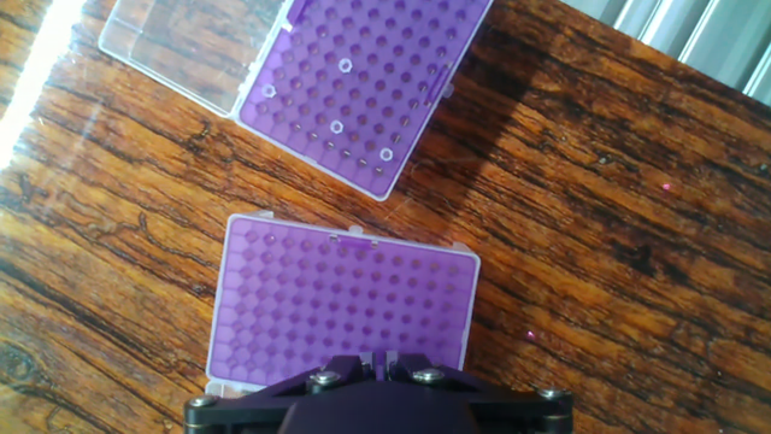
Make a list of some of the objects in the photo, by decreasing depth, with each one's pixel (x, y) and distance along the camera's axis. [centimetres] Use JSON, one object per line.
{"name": "purple pipette tip box", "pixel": [290, 298], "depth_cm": 26.0}
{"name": "purple pipette tip box", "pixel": [349, 89], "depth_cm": 25.5}

